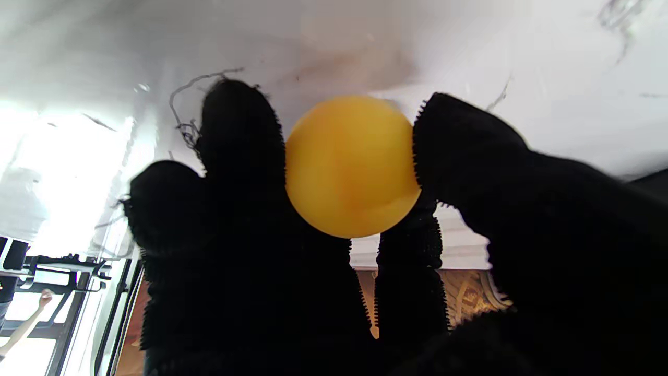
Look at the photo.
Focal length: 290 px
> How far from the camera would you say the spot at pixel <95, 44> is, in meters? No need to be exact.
Roughly 0.08 m.
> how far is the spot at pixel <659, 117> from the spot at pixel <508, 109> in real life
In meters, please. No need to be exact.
0.06 m or so.
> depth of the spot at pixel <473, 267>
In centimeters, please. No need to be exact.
I'd say 47 cm.
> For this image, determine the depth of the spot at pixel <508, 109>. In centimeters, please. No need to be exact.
About 11 cm from the camera.
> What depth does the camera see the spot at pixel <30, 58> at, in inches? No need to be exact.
It's roughly 4 in from the lens.
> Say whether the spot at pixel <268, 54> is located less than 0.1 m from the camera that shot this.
yes
